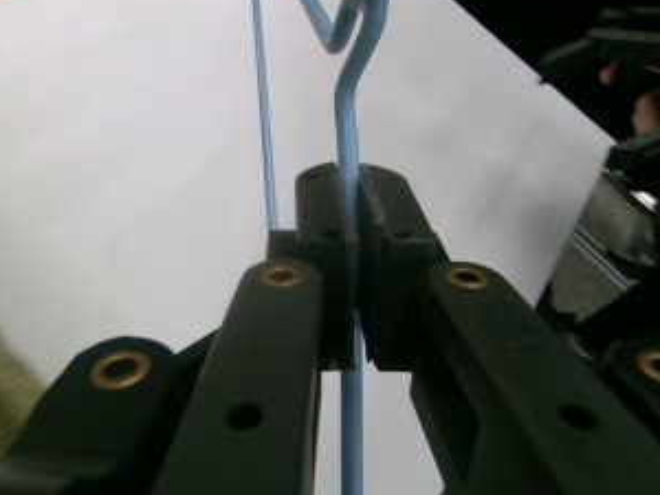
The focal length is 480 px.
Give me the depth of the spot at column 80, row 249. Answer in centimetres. Around 30.8 cm
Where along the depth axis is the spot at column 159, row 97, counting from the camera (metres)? Around 0.381 m
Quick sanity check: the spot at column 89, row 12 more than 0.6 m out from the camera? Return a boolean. False
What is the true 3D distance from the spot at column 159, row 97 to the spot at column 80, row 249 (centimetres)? Around 14.4 cm
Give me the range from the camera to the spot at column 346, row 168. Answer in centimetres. Around 11.4 cm
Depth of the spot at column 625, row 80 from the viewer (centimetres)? Around 36.6 cm
